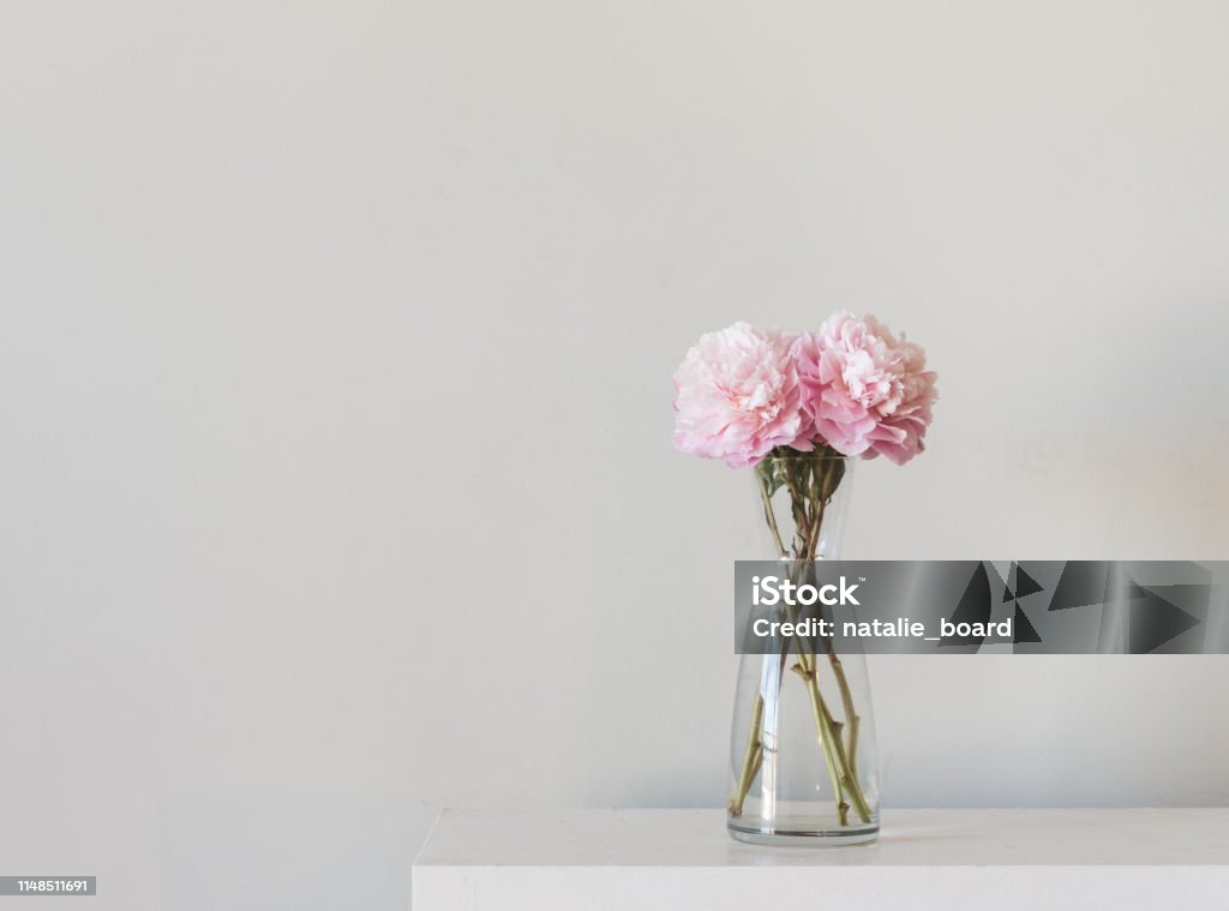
What is the depth value of the point at (811,505)? Approx. 1.5 m.
Is the gap between the camera and the green stem at pixel (750,757) smaller than 2 m? Yes.
Can you tell how far the bouquet of pink flower at pixel (803,463) is from the camera? Approx. 1.5 m.
Which is closer: the vase base, the point at (606,115)? The vase base.
Can you estimate how far the vase base at pixel (805,837) is from the clear glass vase at pixel (802,685)? Approx. 0.1 m.
Checking: how far is the peony bloom at pixel (865,388) from my camera right now? Approx. 1.5 m.
What's the distance from my viewpoint to the clear glass vase at pixel (802,685)? Approx. 1.5 m.
